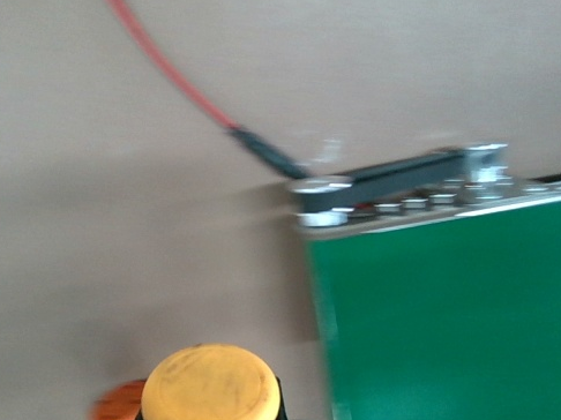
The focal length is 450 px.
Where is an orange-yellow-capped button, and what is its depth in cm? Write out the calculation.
Position in the image: (211, 396)
Edge pixels: (142, 399), (279, 399)
Apparent size = 279 - 142 = 137 px
True size: about 3.9 cm
Distance from the camera = focal length * true size / apparent size = 450 * 3.9 / 137 = 12.8 cm
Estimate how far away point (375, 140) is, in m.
0.28
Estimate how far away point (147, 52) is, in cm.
25.8
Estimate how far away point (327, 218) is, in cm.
22.6
